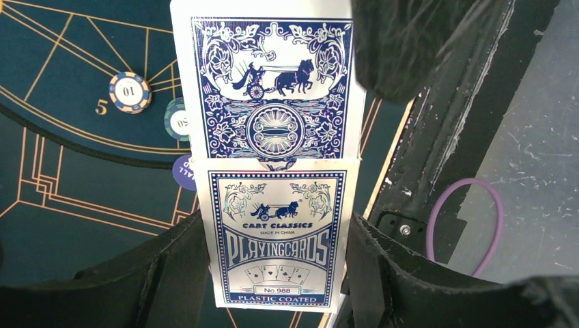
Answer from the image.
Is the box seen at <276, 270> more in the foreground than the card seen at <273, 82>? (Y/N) N
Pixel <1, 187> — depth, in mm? 340 mm
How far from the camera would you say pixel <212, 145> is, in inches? 4 in
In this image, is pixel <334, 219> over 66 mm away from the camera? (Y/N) Y
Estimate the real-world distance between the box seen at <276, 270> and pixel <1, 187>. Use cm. 39 cm
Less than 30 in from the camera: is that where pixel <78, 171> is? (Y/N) Y
